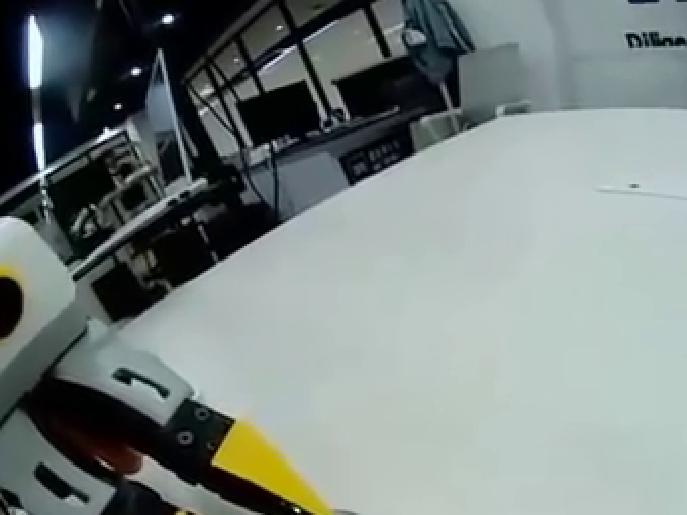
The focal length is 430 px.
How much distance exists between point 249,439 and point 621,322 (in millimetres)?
195

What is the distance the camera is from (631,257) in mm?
246

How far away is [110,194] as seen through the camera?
3422mm

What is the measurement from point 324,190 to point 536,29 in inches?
57.80

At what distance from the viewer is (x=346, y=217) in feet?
1.890

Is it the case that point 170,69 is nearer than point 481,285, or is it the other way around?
point 481,285

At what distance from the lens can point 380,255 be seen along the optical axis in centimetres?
39.8

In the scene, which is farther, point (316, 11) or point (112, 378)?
point (316, 11)

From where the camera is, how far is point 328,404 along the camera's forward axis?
0.221 metres

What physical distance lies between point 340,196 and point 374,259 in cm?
34.0

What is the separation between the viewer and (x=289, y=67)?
4121 mm

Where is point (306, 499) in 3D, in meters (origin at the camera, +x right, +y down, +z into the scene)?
(-0.012, 0.079, 0.124)

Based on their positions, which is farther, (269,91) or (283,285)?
(269,91)

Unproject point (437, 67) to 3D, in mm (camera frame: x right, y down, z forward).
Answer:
(536, -1116, 2258)

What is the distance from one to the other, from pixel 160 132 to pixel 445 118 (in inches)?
71.92

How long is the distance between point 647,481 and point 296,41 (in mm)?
4459

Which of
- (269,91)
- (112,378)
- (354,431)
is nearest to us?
(112,378)

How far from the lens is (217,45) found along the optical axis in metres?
4.395

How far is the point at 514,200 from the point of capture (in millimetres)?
418

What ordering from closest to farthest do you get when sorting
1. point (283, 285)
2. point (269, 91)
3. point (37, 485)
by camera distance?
point (37, 485)
point (283, 285)
point (269, 91)

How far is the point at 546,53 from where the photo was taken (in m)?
1.859

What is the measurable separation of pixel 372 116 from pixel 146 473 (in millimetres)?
2515

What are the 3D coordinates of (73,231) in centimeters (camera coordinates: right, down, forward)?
(-228.3, -34.5, 316.2)
